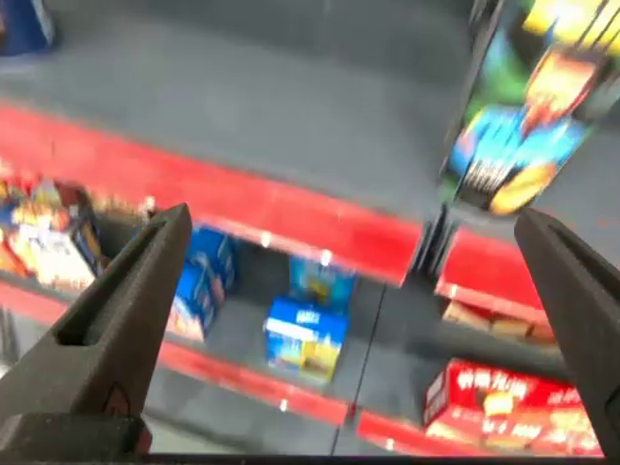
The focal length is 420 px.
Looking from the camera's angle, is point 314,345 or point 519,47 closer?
point 519,47

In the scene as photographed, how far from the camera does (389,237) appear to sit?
0.891ft

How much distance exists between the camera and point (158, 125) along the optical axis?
29.7 centimetres

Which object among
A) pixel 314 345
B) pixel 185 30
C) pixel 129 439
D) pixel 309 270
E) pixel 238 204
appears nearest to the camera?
pixel 129 439

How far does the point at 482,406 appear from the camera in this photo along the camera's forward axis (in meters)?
0.489

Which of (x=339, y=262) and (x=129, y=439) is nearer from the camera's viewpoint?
(x=129, y=439)

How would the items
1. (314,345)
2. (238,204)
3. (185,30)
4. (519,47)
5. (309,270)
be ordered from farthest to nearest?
1. (309,270)
2. (314,345)
3. (185,30)
4. (238,204)
5. (519,47)

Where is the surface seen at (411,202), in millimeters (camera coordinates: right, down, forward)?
(66, -20, 271)

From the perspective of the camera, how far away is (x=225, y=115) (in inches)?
12.07

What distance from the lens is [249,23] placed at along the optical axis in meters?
0.384

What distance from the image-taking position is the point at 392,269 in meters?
0.282

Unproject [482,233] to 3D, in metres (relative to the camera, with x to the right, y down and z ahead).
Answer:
(0.110, 0.000, 0.264)

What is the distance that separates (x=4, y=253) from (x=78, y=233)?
152mm

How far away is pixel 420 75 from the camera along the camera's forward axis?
13.91 inches

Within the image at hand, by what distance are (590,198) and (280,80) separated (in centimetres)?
24.2

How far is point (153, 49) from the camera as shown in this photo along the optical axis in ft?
1.152

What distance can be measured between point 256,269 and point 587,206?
0.486 m

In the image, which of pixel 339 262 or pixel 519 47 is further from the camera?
pixel 339 262

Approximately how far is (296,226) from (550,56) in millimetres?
170

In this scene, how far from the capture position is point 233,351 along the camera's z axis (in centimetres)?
59.1

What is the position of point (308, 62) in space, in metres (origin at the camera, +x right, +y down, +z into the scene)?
(-0.001, -0.143, 0.354)

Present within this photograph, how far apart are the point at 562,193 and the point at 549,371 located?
0.441 m

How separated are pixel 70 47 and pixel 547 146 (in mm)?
361
